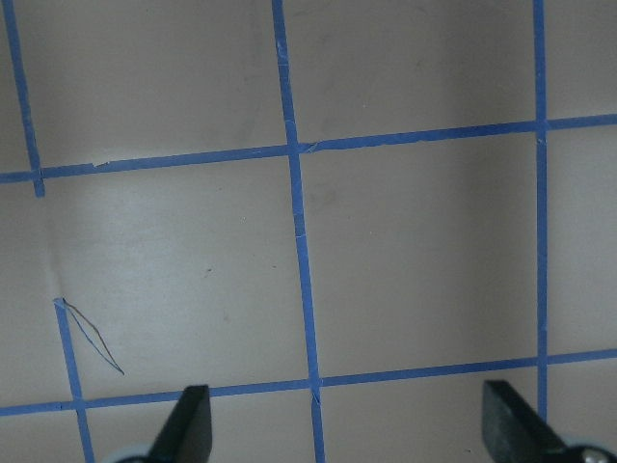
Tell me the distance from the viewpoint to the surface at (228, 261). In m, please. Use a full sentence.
Along the camera's viewing axis, the surface at (228, 261) is 0.445 meters out.
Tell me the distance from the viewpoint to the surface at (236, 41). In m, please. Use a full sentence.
Along the camera's viewing axis, the surface at (236, 41) is 0.411 meters out.
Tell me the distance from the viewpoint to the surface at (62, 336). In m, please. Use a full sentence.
Along the camera's viewing axis, the surface at (62, 336) is 0.454 meters out.
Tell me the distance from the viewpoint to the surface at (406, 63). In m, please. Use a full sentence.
Along the camera's viewing axis, the surface at (406, 63) is 0.417 meters out.
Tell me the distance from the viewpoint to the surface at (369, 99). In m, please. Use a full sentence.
Along the camera's viewing axis, the surface at (369, 99) is 0.422 meters out.
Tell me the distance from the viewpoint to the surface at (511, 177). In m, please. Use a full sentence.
Along the camera's viewing axis, the surface at (511, 177) is 0.436 meters out.
